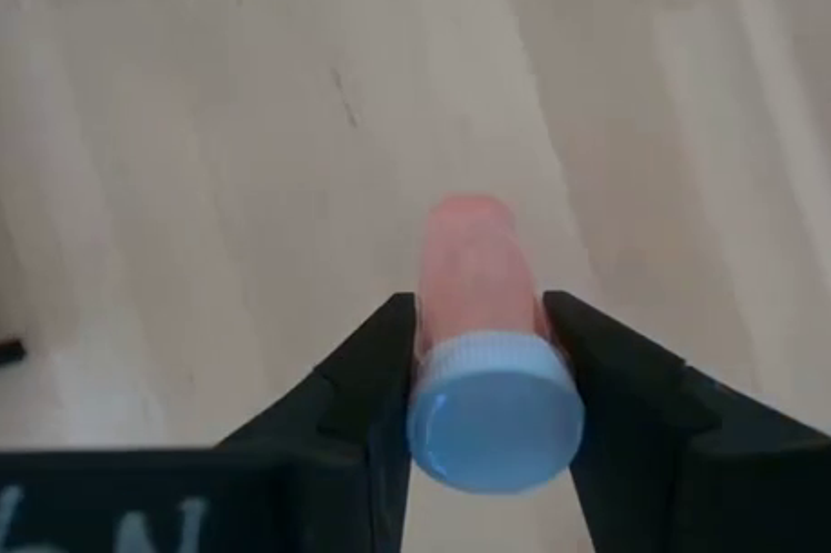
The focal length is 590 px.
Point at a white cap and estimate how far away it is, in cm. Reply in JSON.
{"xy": [498, 408], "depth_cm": 8.0}
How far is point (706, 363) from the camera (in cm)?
22.6
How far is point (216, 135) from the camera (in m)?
0.246
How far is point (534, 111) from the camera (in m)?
0.231
